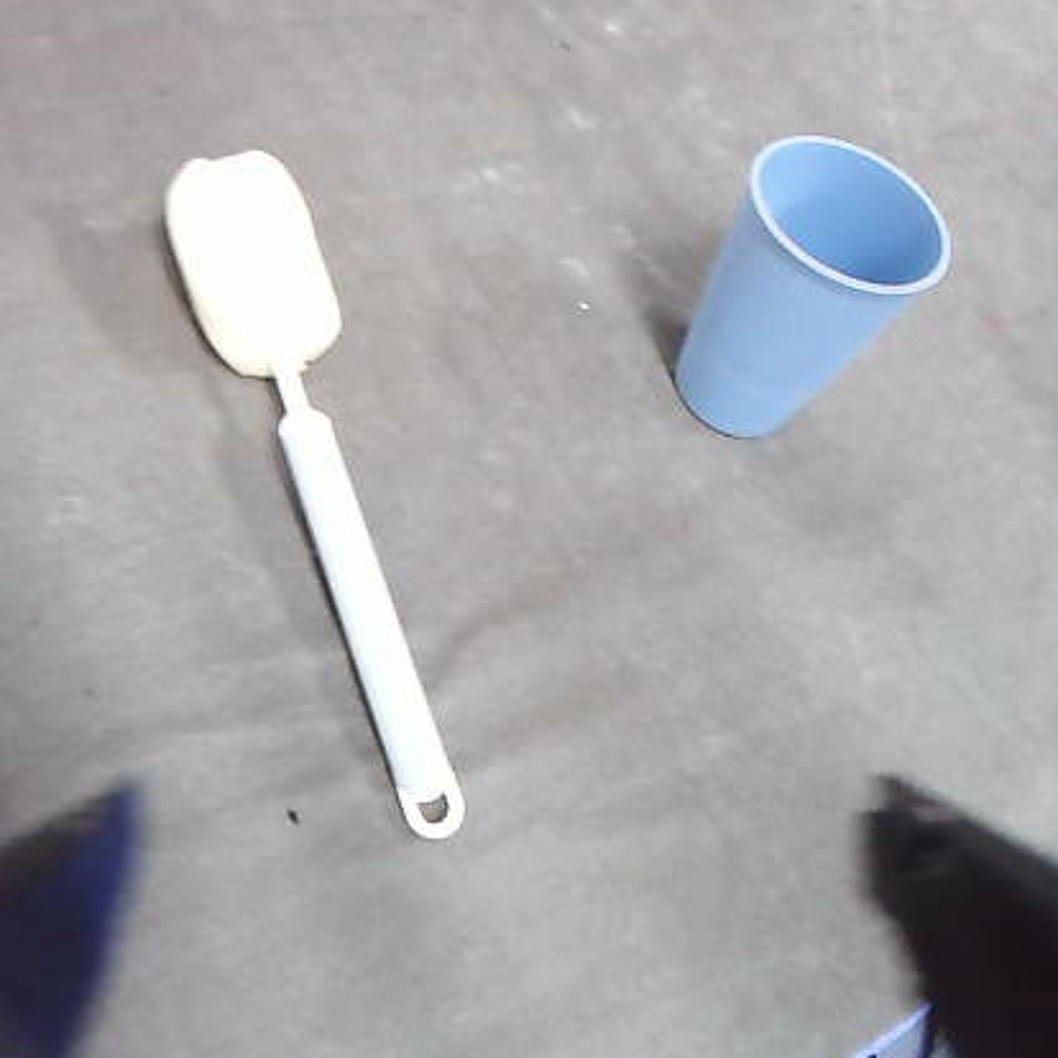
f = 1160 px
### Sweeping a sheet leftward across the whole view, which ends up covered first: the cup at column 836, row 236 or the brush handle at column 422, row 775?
the cup

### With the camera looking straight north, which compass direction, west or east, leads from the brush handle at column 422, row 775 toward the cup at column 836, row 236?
east

